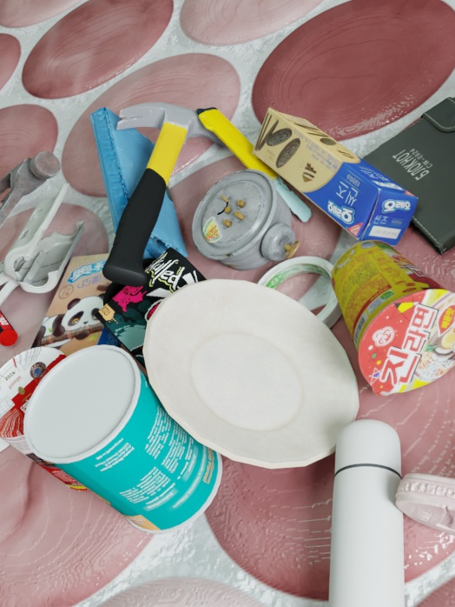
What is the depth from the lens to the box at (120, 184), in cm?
90.6
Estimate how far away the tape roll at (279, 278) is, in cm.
76.4
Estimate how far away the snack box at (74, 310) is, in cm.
84.8
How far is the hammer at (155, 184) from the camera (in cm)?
83.4
